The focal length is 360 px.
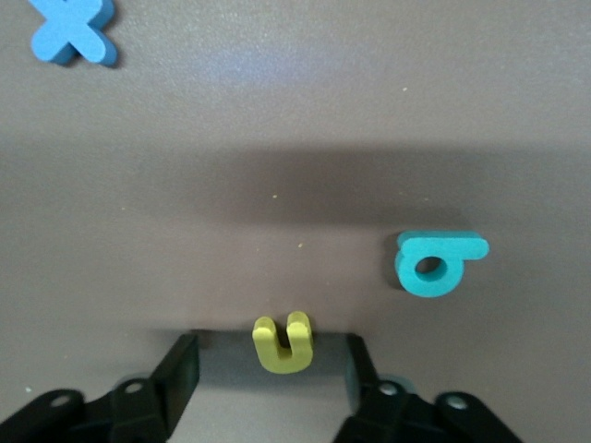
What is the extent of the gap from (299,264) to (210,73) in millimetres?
78

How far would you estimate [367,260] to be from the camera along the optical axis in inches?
5.58

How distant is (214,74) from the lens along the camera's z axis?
123 mm

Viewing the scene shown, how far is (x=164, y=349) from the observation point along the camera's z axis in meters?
0.16

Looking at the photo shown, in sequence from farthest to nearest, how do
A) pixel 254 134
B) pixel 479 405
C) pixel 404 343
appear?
1. pixel 404 343
2. pixel 254 134
3. pixel 479 405

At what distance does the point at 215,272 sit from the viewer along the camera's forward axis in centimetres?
14.6

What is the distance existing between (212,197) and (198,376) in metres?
0.08

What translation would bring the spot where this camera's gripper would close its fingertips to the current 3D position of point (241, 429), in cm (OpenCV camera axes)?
(-1.6, 3.9, 0.6)

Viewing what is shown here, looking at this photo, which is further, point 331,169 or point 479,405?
point 331,169

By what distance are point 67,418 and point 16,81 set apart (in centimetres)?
11.4

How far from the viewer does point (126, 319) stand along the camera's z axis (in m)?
0.15

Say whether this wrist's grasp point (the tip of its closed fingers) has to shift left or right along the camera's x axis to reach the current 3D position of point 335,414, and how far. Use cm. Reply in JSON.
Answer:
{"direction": "right", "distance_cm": 2.8}

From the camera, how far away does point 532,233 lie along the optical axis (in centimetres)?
13.6

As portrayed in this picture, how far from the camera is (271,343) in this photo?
0.14m

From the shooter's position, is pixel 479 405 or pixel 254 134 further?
pixel 254 134

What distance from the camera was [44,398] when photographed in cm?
10.6

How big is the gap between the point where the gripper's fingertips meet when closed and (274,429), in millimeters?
39

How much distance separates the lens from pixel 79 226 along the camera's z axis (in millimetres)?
142

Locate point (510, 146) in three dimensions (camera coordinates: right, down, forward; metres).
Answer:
(0.076, -0.027, 0.127)

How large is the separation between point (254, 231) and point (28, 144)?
0.09m

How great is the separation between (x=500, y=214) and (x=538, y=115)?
3.7 centimetres

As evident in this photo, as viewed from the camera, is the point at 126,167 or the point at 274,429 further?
the point at 274,429

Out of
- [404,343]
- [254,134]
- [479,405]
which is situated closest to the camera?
[479,405]

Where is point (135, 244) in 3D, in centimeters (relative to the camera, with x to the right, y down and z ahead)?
(-6.5, 0.9, 14.3)

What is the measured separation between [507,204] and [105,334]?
6.87 inches

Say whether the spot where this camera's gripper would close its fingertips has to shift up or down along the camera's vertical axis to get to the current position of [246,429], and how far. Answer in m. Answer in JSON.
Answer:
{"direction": "down", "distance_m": 0.039}

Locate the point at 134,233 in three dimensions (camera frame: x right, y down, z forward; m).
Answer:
(-0.065, 0.004, 0.142)
